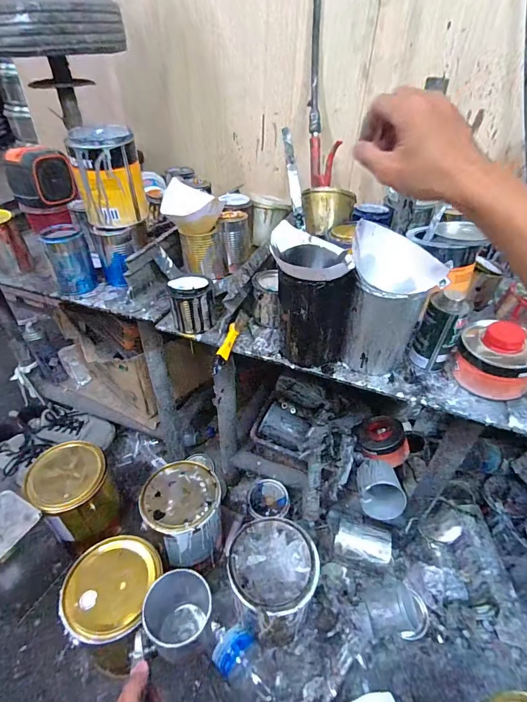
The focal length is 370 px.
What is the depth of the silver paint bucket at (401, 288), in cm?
51.9
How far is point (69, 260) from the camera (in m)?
0.624
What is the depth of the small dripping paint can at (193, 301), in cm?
60.9
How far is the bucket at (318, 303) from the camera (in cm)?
53.8
